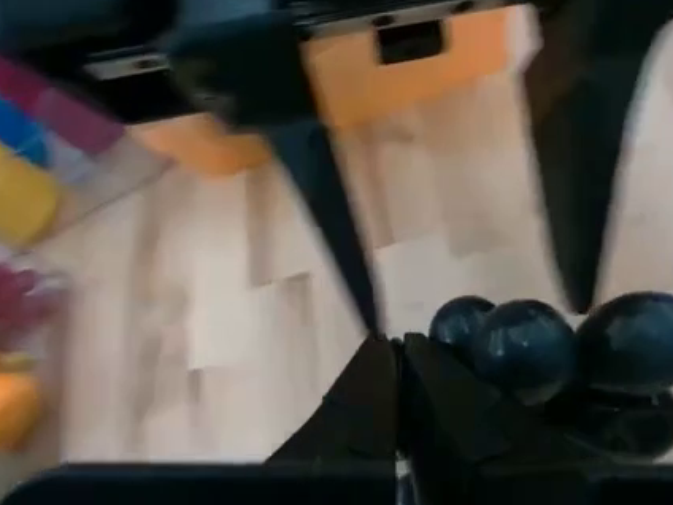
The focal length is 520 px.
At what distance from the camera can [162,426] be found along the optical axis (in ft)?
1.028

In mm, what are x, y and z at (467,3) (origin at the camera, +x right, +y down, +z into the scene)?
(33, -62, 127)

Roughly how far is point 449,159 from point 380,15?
197 millimetres

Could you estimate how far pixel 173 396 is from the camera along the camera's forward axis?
320mm

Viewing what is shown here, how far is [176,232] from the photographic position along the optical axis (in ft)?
1.256

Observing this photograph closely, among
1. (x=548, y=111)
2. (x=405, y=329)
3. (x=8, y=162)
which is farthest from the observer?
(x=8, y=162)

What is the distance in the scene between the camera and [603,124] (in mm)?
112

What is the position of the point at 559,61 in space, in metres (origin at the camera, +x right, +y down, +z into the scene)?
(0.054, -0.046, 0.123)

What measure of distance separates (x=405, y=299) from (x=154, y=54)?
0.631 ft

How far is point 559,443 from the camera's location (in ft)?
0.199

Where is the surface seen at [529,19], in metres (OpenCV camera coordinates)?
(0.127, -0.153, 0.336)

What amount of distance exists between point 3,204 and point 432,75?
33.5cm

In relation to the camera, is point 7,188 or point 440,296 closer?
point 440,296

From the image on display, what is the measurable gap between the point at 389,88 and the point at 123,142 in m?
0.255

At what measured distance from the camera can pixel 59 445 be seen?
340 mm

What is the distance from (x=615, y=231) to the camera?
0.254 meters

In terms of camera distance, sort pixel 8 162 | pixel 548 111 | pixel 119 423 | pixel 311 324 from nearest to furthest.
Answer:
pixel 548 111 < pixel 311 324 < pixel 119 423 < pixel 8 162

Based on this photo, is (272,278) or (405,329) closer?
(405,329)

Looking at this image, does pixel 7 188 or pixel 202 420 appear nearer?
pixel 202 420

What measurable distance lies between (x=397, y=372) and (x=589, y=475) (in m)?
0.050

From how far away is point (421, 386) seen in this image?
81 mm

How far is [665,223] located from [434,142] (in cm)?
13.8

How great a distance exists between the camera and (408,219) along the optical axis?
0.306 meters
